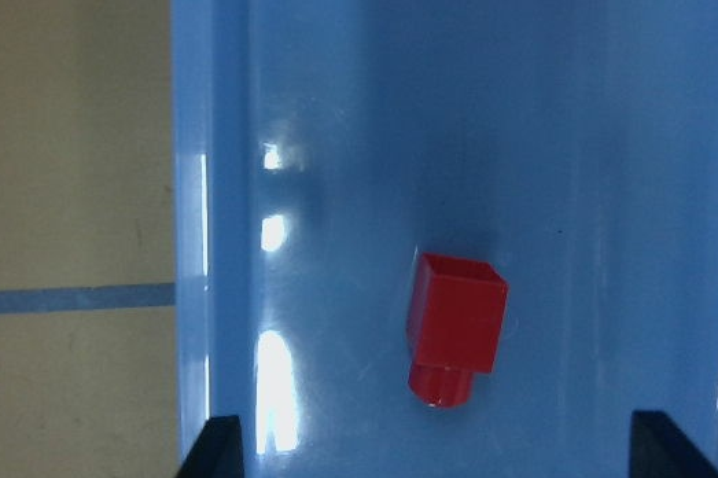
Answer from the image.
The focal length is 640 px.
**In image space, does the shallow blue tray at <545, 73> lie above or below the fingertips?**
above

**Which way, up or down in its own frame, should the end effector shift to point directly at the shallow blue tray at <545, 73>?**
up

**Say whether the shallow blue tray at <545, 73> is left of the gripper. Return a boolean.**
false

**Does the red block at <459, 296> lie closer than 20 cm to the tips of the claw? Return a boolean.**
true

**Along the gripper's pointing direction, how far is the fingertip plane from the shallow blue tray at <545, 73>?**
about 11.9 cm

